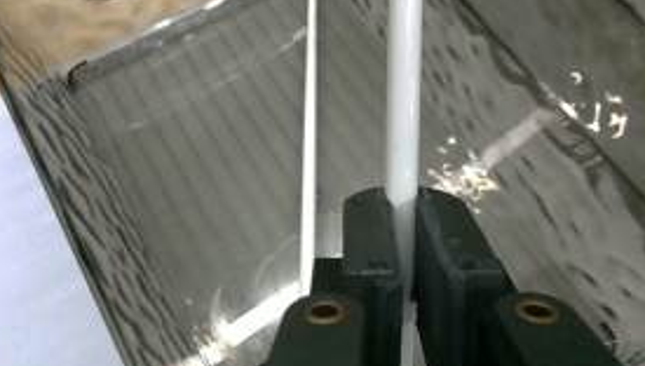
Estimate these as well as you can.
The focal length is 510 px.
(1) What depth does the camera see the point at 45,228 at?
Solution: It's about 9.5 in away.
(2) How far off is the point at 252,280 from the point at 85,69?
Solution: Around 5.7 in.
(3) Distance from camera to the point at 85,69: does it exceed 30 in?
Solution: no
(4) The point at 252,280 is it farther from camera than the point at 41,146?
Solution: yes
